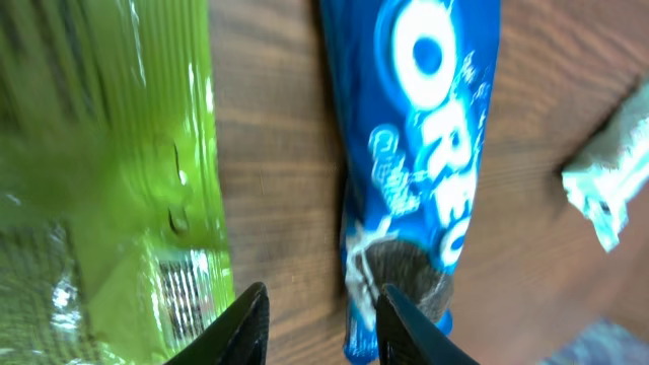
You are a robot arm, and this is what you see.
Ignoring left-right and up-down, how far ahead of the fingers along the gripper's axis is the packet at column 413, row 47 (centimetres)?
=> about 4.2 cm
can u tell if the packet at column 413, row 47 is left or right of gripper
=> right
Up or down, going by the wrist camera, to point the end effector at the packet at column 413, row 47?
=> up
